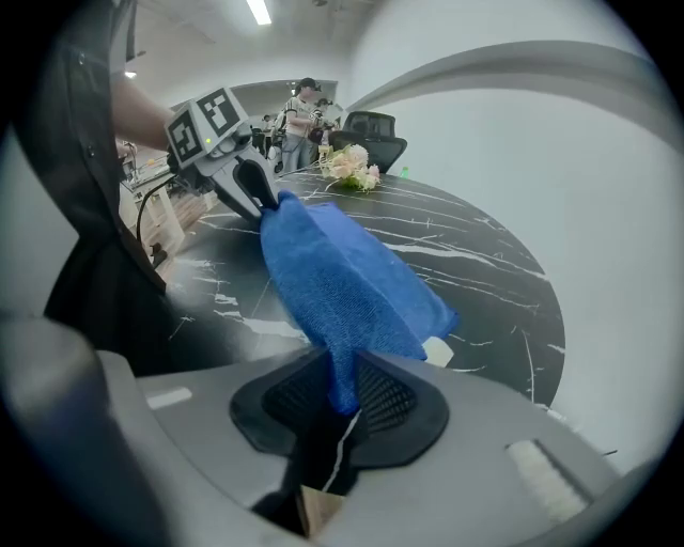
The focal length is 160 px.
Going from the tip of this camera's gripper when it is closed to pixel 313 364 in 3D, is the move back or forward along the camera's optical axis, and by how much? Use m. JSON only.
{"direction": "back", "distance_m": 0.020}

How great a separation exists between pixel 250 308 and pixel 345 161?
394mm

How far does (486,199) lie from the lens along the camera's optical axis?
61.6cm

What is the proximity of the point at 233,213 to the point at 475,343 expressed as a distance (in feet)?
1.371

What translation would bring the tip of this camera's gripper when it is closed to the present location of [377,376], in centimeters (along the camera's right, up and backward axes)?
(2.5, -0.6, 2.8)

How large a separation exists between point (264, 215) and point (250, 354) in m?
0.205

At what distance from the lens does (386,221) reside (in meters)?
0.276

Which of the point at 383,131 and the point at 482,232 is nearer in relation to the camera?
the point at 482,232

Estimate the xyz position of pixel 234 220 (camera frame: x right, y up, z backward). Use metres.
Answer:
(-0.200, 0.089, -0.249)

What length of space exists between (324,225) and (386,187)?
12.83 inches

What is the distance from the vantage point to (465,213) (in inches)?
14.91

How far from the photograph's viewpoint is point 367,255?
19.4 centimetres

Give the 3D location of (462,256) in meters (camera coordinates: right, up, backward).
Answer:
(0.182, 0.020, -0.219)

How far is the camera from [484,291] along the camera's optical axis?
0.560 ft

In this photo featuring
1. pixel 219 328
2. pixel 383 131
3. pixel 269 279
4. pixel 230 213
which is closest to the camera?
pixel 219 328

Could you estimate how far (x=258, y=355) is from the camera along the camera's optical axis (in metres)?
0.105

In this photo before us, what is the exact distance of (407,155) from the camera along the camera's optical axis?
1.186 metres

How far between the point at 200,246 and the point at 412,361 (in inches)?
11.58

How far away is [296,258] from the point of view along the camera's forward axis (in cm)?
16.2

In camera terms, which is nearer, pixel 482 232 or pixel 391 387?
pixel 391 387

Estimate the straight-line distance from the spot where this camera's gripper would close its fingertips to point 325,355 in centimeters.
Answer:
1.1

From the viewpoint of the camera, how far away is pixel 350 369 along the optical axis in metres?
0.106

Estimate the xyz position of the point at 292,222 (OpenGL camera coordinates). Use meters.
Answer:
(-0.071, 0.063, -0.202)

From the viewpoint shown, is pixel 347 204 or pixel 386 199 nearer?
pixel 347 204

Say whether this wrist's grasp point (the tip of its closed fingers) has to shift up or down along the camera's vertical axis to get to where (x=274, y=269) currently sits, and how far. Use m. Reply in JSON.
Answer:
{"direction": "up", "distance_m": 0.053}

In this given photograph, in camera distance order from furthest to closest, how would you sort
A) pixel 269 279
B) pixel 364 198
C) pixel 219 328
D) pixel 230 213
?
1. pixel 364 198
2. pixel 230 213
3. pixel 269 279
4. pixel 219 328

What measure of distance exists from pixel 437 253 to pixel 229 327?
0.268 metres
